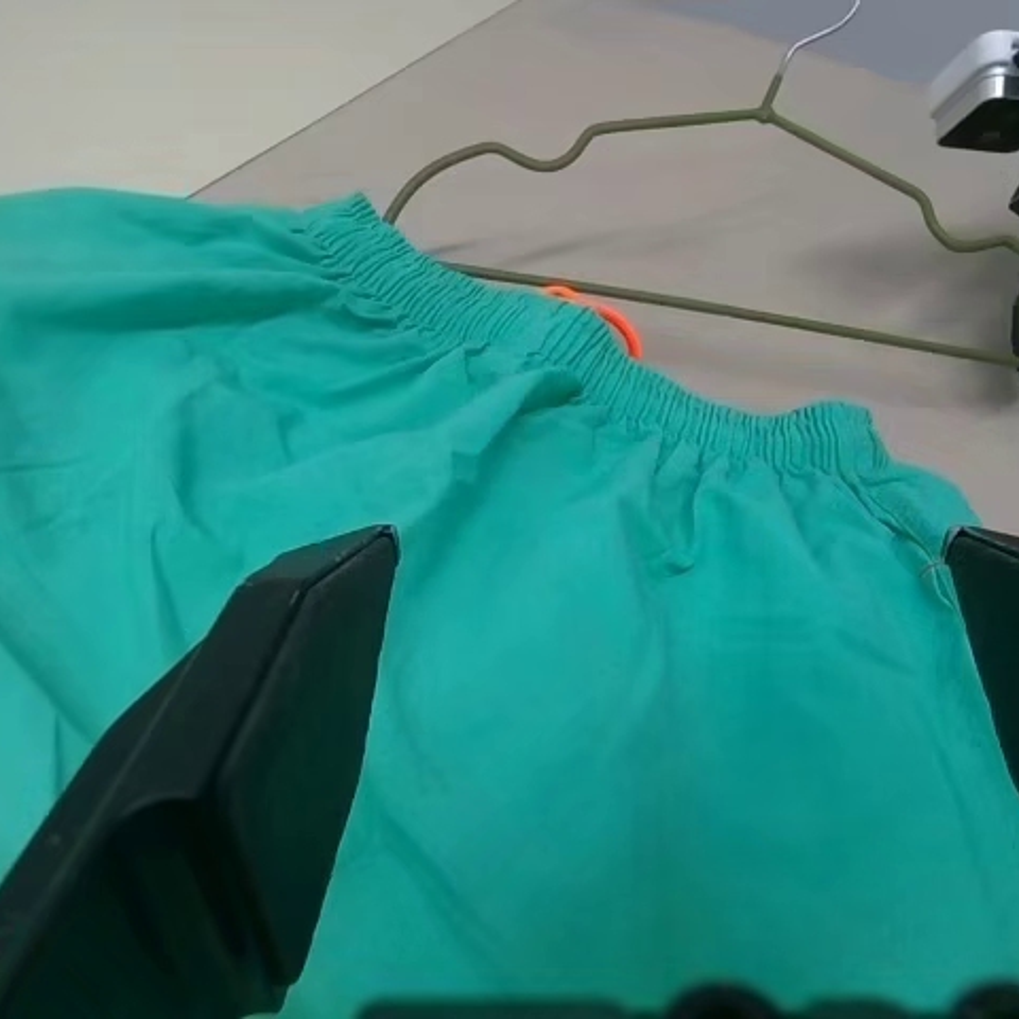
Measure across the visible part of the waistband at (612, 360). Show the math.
Real size ≈ 21.1 cm
Edges: (306, 231), (875, 471)
Size in pixels = √((875 − 306)² + (471 − 231)²) = 618 px
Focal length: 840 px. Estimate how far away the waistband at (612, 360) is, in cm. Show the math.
Distance from the camera = focal length × real size / size in pixels = 840 × 21.1 / 618 = 28.7 cm
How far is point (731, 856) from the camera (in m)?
0.185
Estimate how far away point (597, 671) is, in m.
0.201
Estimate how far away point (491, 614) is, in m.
0.207
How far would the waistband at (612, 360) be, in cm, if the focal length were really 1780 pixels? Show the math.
Distance from the camera = focal length × real size / size in pixels = 1780 × 21.1 / 618 = 60.8 cm
